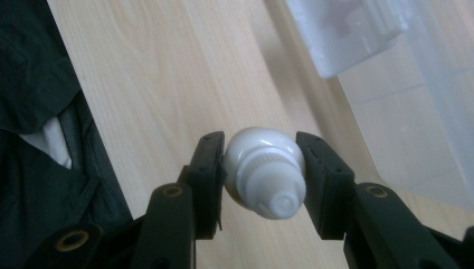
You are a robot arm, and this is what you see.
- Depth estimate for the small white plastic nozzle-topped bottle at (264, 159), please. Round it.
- 8 centimetres
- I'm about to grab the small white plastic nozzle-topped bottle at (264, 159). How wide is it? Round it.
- 3 centimetres
